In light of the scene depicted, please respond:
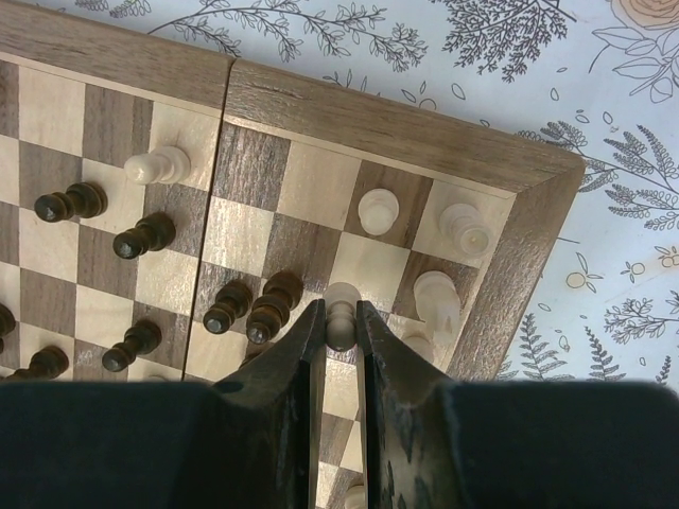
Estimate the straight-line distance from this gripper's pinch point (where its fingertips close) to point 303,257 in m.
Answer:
0.041

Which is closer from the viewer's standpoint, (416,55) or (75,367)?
(416,55)

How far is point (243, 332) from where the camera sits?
7.71 inches

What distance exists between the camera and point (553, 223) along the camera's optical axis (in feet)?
0.545

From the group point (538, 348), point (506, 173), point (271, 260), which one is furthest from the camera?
point (538, 348)

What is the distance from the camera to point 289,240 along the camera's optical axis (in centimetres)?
17.9

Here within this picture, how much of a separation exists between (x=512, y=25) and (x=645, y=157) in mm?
81

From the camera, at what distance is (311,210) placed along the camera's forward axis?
174 millimetres

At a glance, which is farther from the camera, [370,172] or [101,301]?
[101,301]

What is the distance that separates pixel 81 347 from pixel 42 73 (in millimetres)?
128

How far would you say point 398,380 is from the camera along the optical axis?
79 mm

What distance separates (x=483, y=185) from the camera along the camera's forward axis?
0.164 metres

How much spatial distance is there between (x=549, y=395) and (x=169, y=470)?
3.0cm

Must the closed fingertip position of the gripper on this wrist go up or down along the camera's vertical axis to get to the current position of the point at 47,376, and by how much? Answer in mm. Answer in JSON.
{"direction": "down", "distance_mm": 39}

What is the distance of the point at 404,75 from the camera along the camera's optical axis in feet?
0.585

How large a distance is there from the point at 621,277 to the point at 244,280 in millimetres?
176

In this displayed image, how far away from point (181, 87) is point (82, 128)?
49 mm

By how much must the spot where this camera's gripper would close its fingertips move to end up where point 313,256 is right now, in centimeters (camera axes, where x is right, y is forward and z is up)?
(-1.1, 3.1, 2.1)

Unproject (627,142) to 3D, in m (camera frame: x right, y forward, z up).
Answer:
(0.122, 0.177, 0.050)

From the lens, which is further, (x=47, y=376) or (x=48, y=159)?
(x=47, y=376)

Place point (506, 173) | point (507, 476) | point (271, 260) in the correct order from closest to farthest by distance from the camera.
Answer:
1. point (507, 476)
2. point (506, 173)
3. point (271, 260)

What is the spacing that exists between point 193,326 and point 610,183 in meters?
0.201

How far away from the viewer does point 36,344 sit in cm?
21.2

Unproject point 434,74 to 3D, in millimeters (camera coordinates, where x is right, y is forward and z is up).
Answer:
(39, 177, 79)

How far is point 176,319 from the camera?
198 mm

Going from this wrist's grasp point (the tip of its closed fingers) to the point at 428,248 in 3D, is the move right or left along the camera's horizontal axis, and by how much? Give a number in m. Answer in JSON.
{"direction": "right", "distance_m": 0.037}

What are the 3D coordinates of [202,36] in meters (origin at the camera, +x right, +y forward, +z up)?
(-0.063, 0.182, 0.098)
